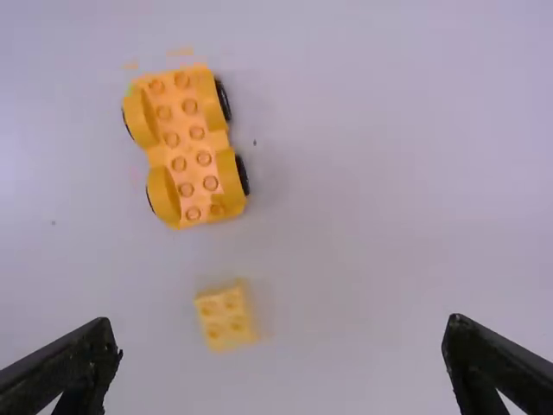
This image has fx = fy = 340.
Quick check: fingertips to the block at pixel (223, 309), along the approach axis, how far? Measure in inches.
4.0 in
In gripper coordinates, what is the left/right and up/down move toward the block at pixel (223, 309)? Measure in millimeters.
37 mm left, 82 mm down
